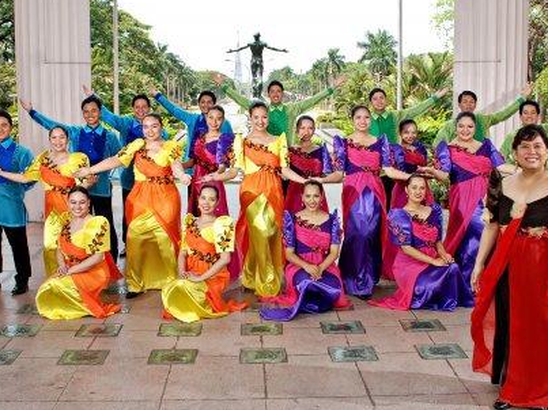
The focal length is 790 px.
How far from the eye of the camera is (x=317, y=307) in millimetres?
5509

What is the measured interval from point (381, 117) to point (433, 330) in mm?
2647

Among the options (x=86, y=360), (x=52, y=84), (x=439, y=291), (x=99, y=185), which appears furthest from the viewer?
(x=52, y=84)

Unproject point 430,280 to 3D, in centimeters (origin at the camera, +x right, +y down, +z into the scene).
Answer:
(112, 54, 558)

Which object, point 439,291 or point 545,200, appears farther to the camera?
point 439,291

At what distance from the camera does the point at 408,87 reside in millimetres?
17611

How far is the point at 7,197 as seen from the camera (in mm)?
6153

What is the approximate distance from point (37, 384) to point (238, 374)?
41.0 inches

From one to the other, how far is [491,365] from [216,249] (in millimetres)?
2128

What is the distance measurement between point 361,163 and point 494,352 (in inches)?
93.7

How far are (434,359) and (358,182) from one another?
6.18 ft

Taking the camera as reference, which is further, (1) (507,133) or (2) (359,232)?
(1) (507,133)

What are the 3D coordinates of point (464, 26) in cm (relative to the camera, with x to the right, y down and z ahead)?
(197, -185, 798)

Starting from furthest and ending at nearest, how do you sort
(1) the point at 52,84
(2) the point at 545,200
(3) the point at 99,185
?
1. (1) the point at 52,84
2. (3) the point at 99,185
3. (2) the point at 545,200

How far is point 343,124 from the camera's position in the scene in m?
28.1

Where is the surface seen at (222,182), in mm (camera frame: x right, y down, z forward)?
(-405, -178, 6213)

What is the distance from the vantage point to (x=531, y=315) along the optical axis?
144 inches

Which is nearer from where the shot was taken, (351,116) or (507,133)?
(351,116)

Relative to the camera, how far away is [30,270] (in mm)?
6349

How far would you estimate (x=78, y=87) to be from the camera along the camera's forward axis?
9.02 meters

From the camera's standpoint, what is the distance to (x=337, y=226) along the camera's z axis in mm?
5529

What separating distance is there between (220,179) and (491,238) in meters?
2.62

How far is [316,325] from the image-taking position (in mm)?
5216
